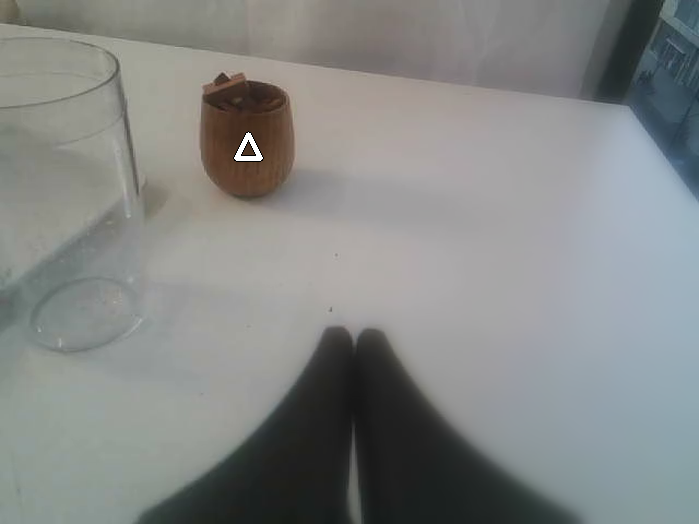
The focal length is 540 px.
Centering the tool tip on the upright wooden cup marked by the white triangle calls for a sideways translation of 73 millimeters left.
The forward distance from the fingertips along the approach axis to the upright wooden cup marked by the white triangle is 304 millimeters.
